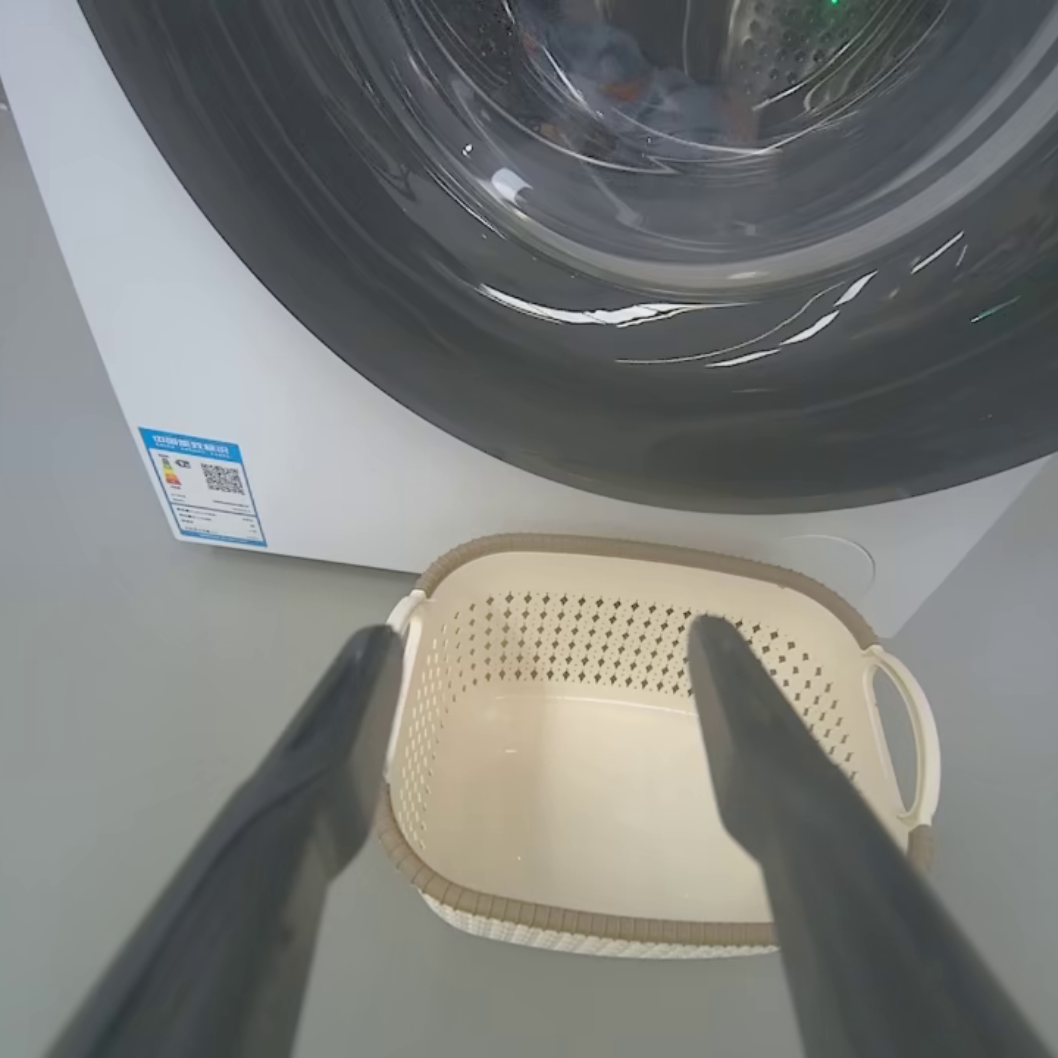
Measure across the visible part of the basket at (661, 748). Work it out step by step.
Actual size ≈ 21.7 cm
Endpoints: (648, 956), (675, 549)
Size in the image = √((675 − 648)² + (956 − 549)²) = 408 px
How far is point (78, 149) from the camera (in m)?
0.316
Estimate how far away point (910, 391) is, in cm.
33.0
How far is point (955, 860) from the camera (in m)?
0.466
